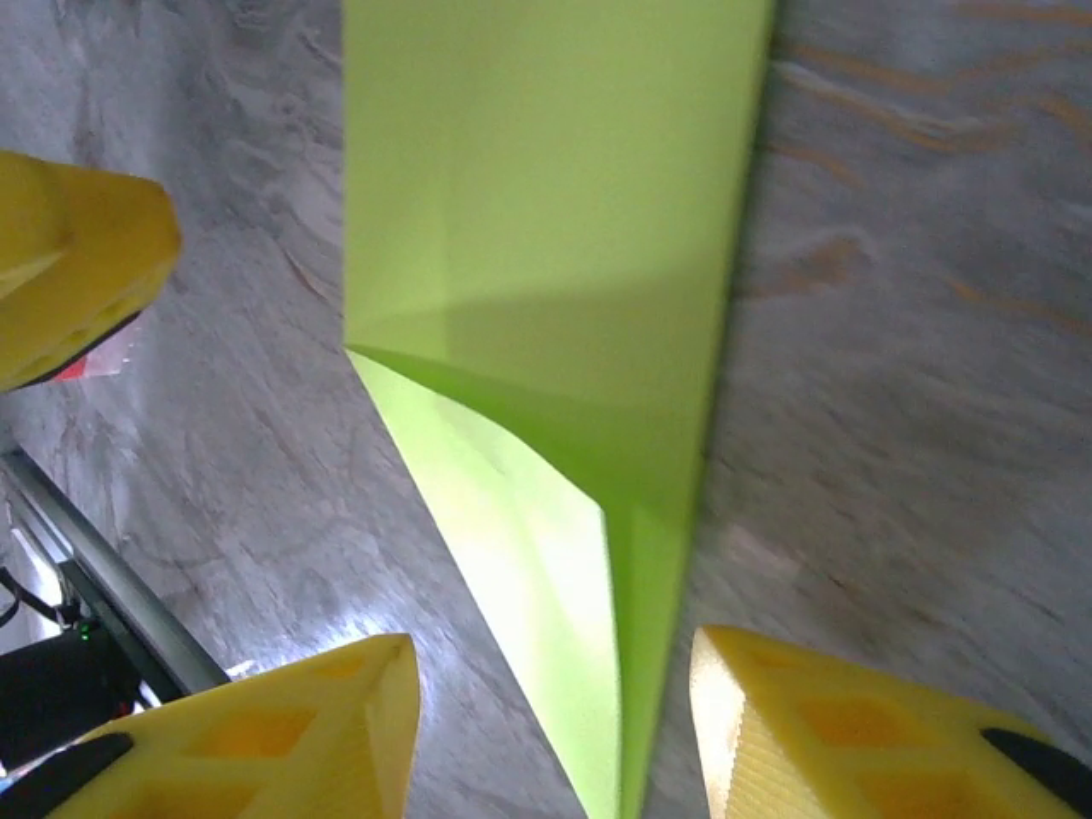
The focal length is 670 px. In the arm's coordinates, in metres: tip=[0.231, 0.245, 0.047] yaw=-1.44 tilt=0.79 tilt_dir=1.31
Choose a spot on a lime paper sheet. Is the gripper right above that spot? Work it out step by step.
Lime paper sheet: pixel (548, 154)
Spot straight below the gripper: (681, 587)
Gap right in the image: about -0.027 m
Gap up in the image: about 0.075 m
Image right, in the arm's axes = (cos(yaw), sin(yaw)) = (cos(-1.44), sin(-1.44)) = (0.130, -0.991)
Image up, in the arm's axes = (-sin(yaw), cos(yaw)) = (0.991, 0.130)
Move = gap right * image right + gap up * image up = -0.027 * (0.130, -0.991) + 0.075 * (0.991, 0.130) = (0.071, 0.037) m
Goal = tip + move = (0.231, 0.245) + (0.071, 0.037) = (0.302, 0.282) m
Length of the move = sqrt(0.071^2 + 0.037^2) = 0.080 m
Lined up (within 0.02 m)? 0.080 >= 0.02, so no
